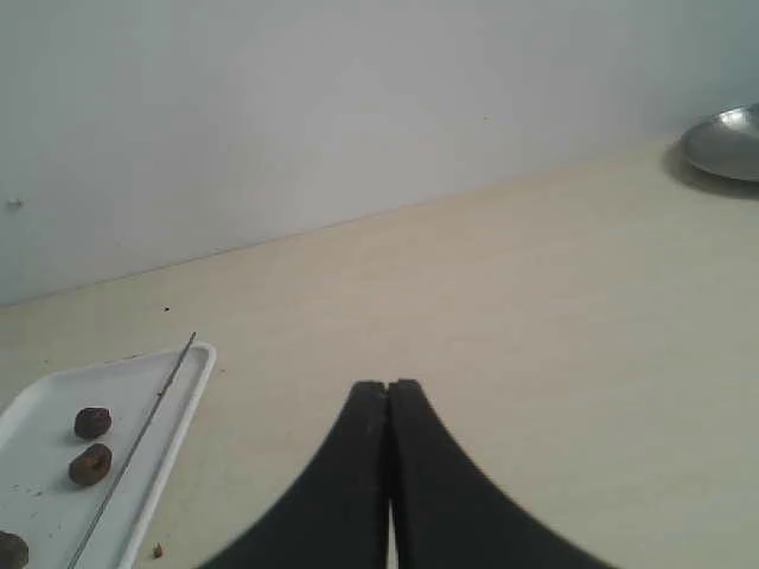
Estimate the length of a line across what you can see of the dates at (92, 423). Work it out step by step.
True size ~ 2.7 cm
Edges: (74, 423), (110, 423)
Apparent size = 110 - 74 = 36 px
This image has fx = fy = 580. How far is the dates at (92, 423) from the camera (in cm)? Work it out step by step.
Depth = focal length * true size / apparent size = 580 * 2.7 / 36 = 43.5 cm
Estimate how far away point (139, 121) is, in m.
0.613
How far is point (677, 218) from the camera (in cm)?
51.1
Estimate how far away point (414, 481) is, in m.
0.080
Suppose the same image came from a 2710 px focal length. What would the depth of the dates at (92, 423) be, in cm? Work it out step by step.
Depth = focal length * true size / apparent size = 2710 * 2.7 / 36 = 203.3 cm
